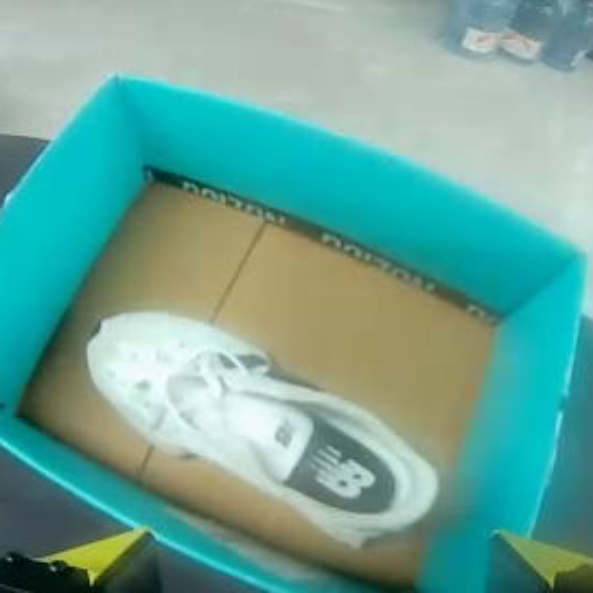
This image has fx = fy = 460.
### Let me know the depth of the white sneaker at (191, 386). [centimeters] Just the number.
30.9

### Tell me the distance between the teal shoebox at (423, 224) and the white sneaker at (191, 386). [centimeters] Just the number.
21.7

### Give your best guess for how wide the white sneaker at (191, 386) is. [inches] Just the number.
2.9

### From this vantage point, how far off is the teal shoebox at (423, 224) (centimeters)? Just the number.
35.2

